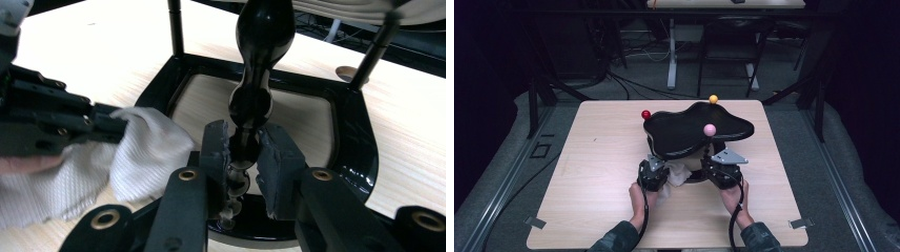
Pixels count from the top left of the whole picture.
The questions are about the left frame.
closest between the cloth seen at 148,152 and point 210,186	point 210,186
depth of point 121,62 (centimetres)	34.2
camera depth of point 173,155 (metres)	0.207
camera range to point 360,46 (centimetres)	169.5
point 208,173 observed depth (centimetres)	7.9
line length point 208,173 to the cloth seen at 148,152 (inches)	5.2
